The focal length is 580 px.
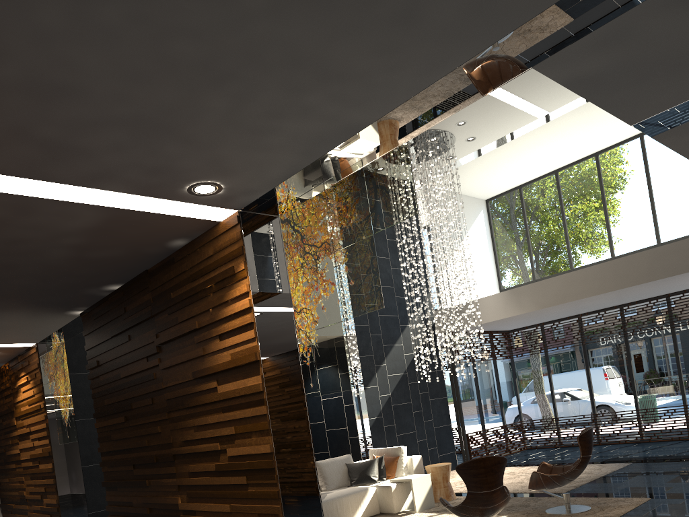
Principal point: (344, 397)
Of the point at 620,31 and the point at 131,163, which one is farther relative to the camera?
the point at 131,163

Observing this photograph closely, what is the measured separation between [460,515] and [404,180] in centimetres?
301

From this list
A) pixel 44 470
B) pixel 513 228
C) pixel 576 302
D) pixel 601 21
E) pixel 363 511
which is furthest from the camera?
pixel 513 228

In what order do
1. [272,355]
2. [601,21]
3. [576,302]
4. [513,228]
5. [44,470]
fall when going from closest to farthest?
[601,21] < [272,355] < [44,470] < [576,302] < [513,228]

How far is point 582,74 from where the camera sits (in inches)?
100

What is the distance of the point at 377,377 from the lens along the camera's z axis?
34.4 ft

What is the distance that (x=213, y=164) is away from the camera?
2882mm

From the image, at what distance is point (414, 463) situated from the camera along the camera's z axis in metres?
8.55

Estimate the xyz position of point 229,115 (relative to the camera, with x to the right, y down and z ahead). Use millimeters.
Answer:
(-488, -1194, 2453)

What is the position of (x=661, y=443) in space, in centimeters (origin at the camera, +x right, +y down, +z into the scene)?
(603, 87, 1104)

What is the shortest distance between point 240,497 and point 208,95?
238 cm

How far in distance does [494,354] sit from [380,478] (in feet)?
19.2

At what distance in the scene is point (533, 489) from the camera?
668cm

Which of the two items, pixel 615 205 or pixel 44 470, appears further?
pixel 615 205

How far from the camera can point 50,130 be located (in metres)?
2.36

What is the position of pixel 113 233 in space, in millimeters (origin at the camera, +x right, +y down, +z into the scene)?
(-1443, -1024, 3622)

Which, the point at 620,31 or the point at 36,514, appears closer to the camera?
the point at 620,31

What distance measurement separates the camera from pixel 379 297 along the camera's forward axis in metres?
4.42

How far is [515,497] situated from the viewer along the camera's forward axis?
25.6 feet

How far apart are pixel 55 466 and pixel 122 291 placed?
114 inches

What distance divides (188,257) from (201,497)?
1.71m

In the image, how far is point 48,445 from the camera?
6720 mm

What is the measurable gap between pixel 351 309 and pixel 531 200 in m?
9.89
